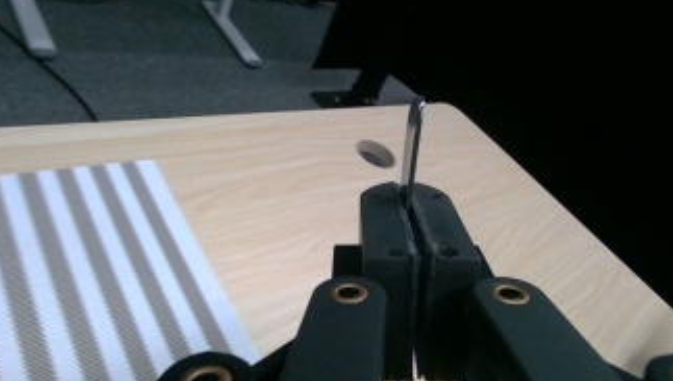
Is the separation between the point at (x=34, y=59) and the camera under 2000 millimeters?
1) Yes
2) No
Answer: 1
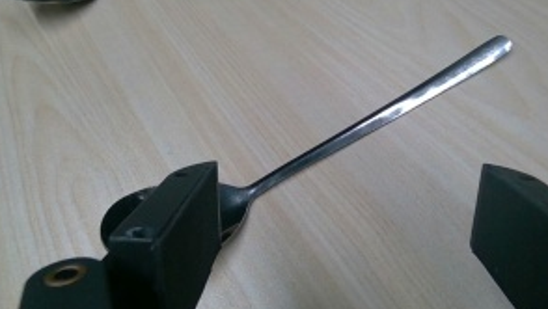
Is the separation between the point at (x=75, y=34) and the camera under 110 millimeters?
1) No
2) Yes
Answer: 1
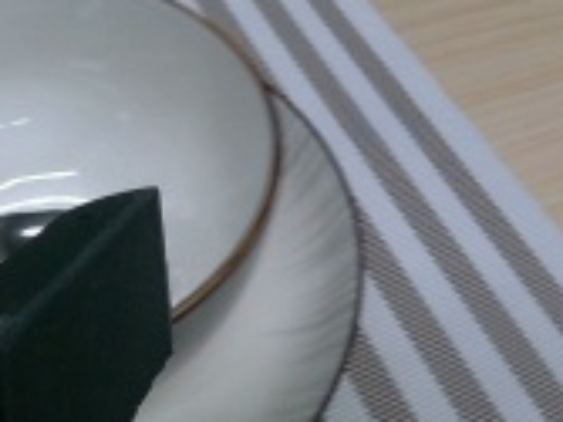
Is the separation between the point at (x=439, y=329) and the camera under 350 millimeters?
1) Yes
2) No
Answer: 1
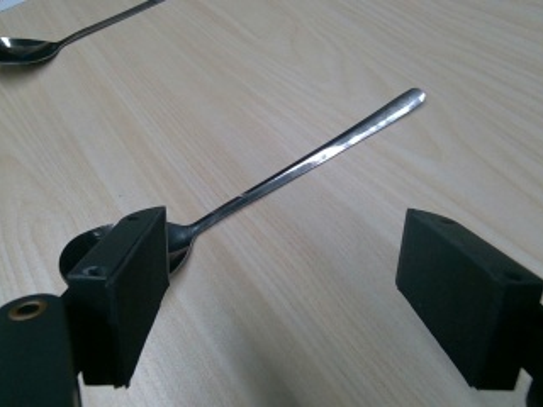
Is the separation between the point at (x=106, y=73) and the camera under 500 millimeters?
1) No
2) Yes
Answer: 2
